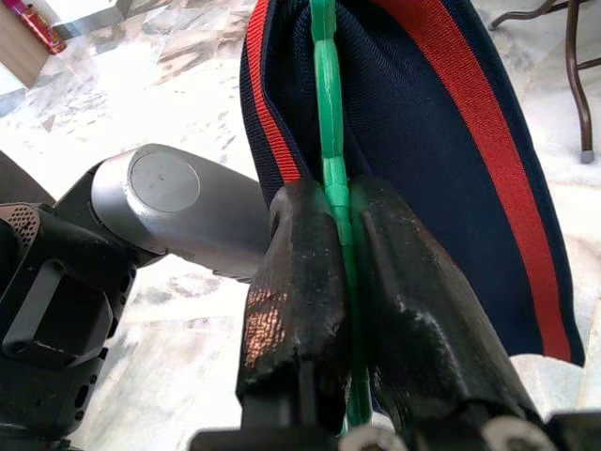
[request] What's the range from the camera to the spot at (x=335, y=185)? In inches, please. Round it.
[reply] Roughly 3 in from the viewpoint.
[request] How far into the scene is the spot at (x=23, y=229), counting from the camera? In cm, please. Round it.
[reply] Estimated at 21 cm.
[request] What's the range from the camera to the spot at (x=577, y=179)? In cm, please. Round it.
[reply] About 89 cm from the camera.
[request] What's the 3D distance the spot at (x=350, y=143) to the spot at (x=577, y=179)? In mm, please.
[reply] Straight line: 1014 mm.
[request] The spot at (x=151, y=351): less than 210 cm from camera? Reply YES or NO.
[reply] YES
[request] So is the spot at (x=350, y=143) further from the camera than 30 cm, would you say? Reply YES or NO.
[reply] NO
